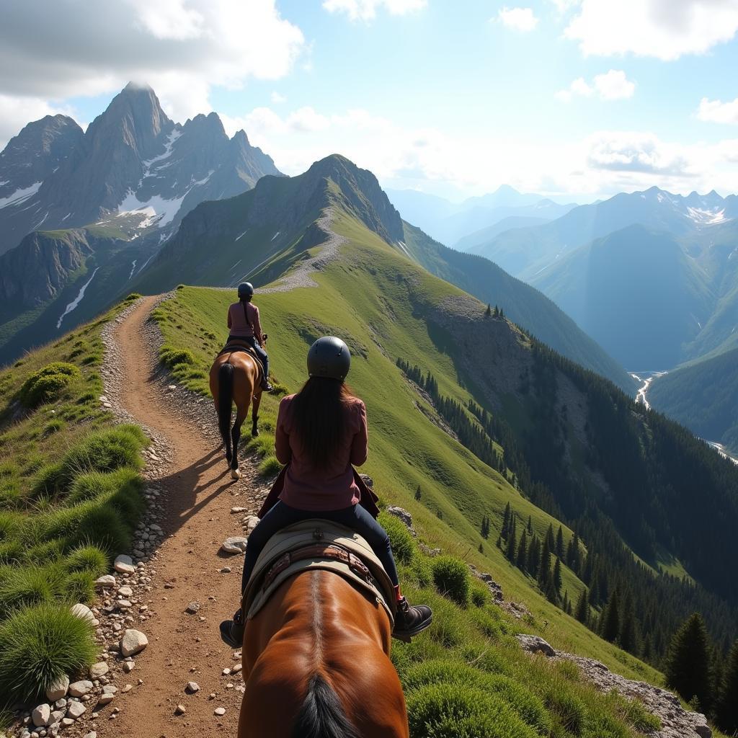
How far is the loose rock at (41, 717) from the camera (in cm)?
667.2
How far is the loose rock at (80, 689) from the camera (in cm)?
713.3
